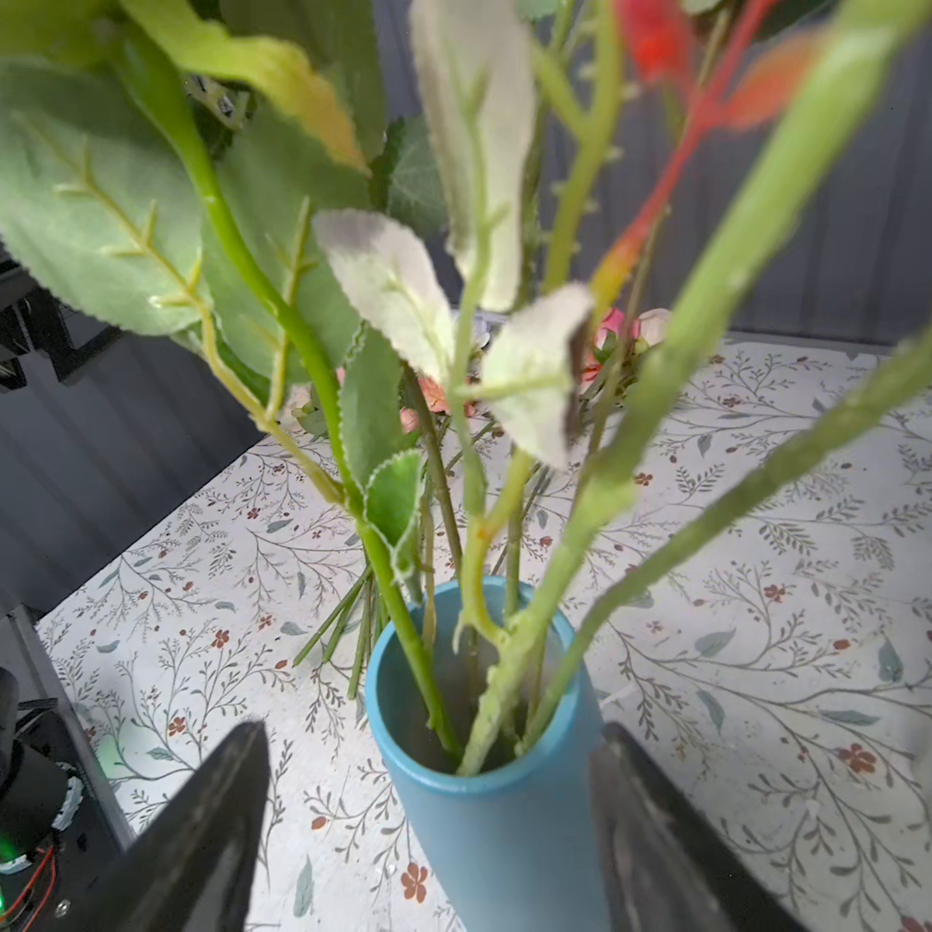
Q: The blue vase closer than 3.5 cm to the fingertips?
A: no
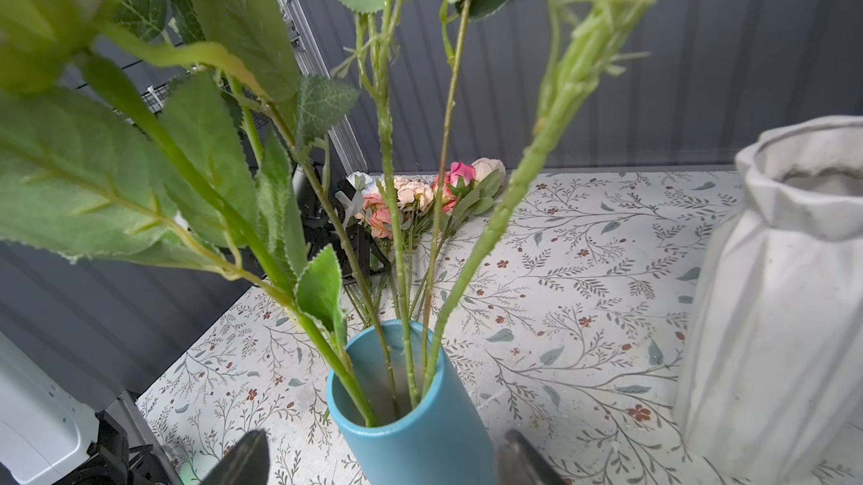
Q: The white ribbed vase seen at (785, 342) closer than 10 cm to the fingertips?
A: no
